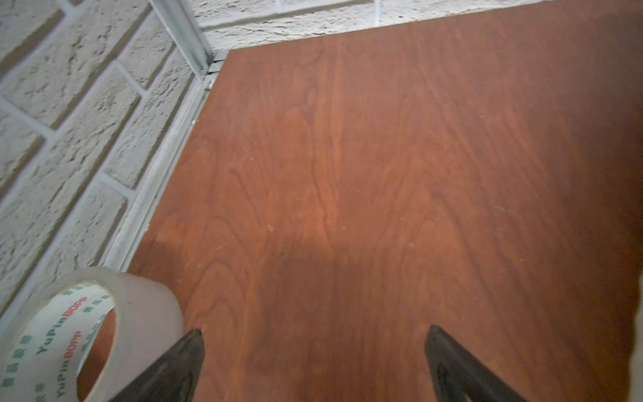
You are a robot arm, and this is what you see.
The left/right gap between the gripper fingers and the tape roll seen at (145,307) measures 11.5 cm to the left.
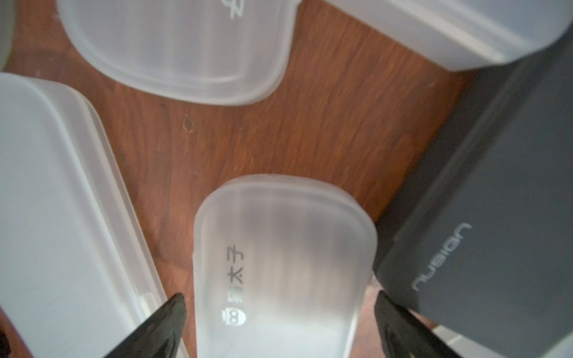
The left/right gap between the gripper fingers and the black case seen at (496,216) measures 6.7 cm to the right.
